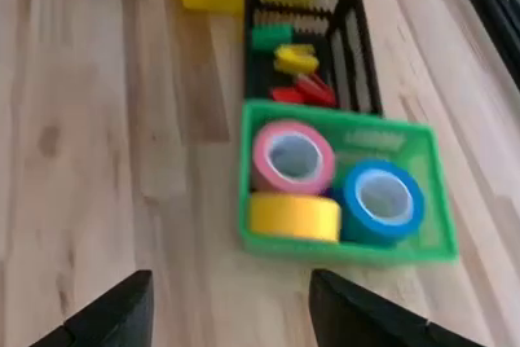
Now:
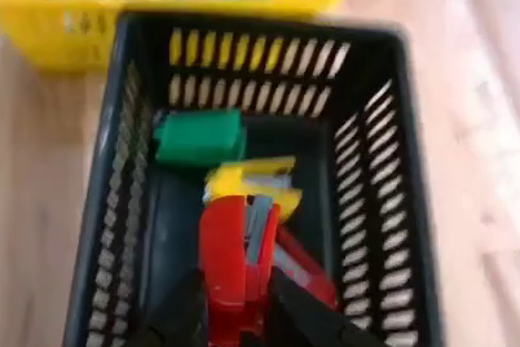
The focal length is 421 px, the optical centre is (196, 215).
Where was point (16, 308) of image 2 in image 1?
[192, 105]
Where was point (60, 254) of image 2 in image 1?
[208, 86]
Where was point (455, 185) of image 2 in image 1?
[387, 68]
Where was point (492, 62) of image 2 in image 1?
[405, 18]
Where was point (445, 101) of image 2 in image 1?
[382, 34]
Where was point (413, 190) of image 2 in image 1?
[365, 45]
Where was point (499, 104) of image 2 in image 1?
[408, 36]
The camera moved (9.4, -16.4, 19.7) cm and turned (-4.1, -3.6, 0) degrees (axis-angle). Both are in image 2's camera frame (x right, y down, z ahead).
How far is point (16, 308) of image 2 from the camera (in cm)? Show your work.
Match in image 1: (192, 105)
Lens distortion: small
Corrected for the turn = (192, 105) rotated by (4.1, 3.6, 0) degrees = (219, 72)
Disparity in y = 72 - 308 = -236 px
Pixels from centre = 72 - 215 = -143 px
Depth = (focal length · move down - pixels from centre · move ahead) / disparity = (421 · (-16.4) - (-143) · 19.7) / (-236) = (-6904.4 - (-2817.1)) / (-236) = -4087.3 / (-236) = 17.3 cm
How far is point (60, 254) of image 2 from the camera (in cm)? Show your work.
Match in image 1: (208, 86)
Lens distortion: small
Corrected for the turn = (208, 86) rotated by (4.1, 3.6, 0) degrees = (235, 52)
Disparity in y = 52 - 254 = -202 px
Pixels from centre = 52 - 215 = -163 px
Depth = (focal length · move down - pixels from centre · move ahead) / disparity = (421 · (-16.4) - (-163) · 19.7) / (-202) = (-6904.4 - (-3211.1)) / (-202) = -3693.3 / (-202) = 18.3 cm
